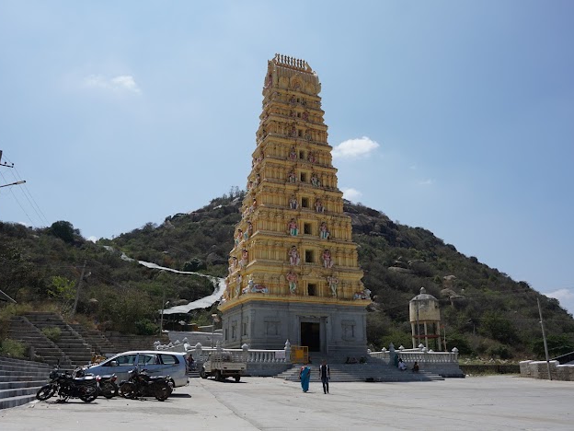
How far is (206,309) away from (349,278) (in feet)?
124

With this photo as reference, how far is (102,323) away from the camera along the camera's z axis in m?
54.9

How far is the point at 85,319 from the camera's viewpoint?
53996 mm

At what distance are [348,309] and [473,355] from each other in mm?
31975

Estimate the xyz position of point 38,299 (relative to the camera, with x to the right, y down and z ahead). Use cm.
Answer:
(-2697, 912, 5437)

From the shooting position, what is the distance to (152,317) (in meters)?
63.8

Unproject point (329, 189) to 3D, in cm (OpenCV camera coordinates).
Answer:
(380, -233, 4359)

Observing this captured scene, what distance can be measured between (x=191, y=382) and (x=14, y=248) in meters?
39.4

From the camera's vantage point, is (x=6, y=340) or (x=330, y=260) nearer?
(x=6, y=340)

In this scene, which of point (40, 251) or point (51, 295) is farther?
point (40, 251)

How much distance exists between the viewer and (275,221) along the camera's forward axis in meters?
40.1

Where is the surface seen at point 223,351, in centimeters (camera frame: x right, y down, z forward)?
(-410, 872, 3189)

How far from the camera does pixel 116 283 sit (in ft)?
253

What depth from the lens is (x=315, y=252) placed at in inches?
1616

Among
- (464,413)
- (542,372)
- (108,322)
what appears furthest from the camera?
(108,322)

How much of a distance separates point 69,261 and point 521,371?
2631 inches

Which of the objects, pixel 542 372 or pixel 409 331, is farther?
pixel 409 331

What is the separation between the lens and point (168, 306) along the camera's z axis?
72.6 metres

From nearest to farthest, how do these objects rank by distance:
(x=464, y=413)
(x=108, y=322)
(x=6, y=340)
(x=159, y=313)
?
(x=464, y=413) < (x=6, y=340) < (x=108, y=322) < (x=159, y=313)

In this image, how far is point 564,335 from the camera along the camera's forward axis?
5858 cm

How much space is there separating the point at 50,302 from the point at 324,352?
3282 centimetres

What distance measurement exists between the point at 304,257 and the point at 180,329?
3154 centimetres

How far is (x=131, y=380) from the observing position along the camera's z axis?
685 inches
